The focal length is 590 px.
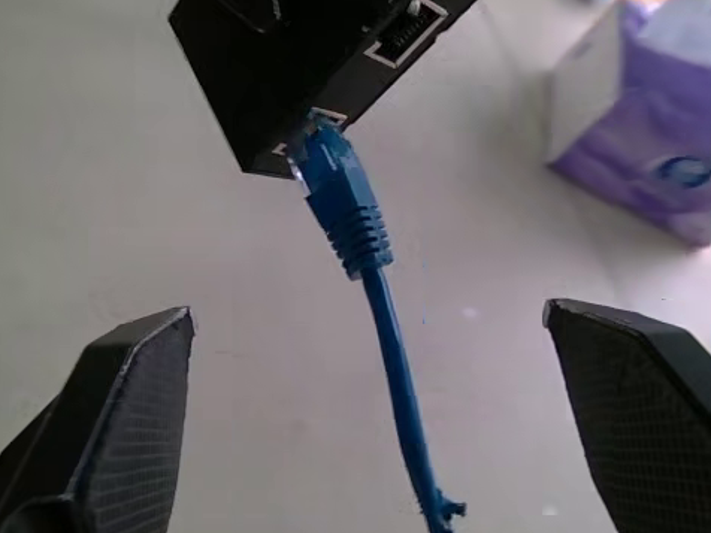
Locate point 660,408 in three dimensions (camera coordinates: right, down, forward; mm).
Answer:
(37, 17, 72)

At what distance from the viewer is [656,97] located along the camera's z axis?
356mm

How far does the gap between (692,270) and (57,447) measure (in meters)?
0.442

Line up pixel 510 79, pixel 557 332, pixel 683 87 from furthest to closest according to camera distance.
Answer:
pixel 510 79
pixel 683 87
pixel 557 332

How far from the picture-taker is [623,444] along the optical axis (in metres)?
0.080

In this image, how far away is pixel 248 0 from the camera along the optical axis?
0.390ft

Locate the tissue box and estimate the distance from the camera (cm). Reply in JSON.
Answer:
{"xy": [680, 121], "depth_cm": 35.8}

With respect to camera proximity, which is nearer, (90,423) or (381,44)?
(90,423)

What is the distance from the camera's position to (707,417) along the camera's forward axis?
6.5 centimetres

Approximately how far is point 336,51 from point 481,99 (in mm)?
319

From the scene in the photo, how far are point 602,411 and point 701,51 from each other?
33.7 centimetres

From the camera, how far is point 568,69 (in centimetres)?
43.4

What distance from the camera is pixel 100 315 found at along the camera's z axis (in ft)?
0.687

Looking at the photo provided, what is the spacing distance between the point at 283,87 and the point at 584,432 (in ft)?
0.283

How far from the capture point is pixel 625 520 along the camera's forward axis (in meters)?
0.079

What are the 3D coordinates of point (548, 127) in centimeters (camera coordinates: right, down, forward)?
(13.4, -9.7, 42.5)

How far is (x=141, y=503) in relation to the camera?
6.9cm

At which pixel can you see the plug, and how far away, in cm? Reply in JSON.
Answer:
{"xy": [323, 164], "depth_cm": 12.5}

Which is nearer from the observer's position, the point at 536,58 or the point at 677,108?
the point at 677,108
